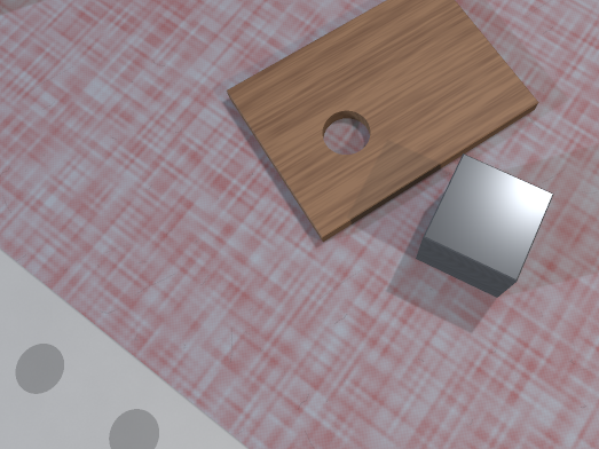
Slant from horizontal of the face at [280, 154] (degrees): 0
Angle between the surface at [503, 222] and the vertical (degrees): 90
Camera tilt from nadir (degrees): 17
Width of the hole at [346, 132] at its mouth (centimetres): 2.4
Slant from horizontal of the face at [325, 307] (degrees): 0
